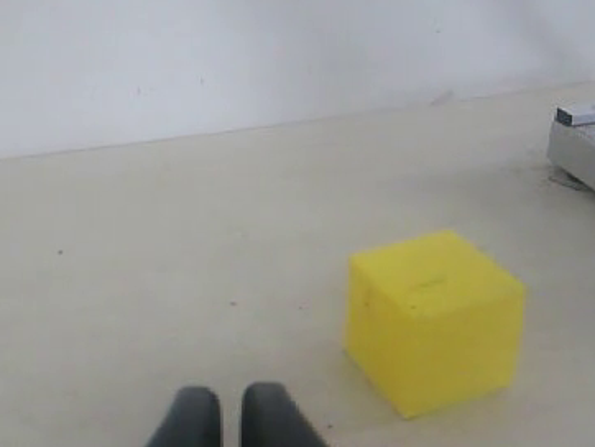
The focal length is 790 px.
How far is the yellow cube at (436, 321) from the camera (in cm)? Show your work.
True size ~ 9.2 cm
Endpoints: (345, 344), (523, 300)
Size in the image = sqrt((523 - 345)**2 + (344 - 300)**2) = 183 px
Distance = focal length * true size / size in the image = 790 * 9.2 / 183 = 39.7 cm
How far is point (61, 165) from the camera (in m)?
0.628
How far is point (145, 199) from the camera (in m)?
0.577
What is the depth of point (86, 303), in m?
0.470
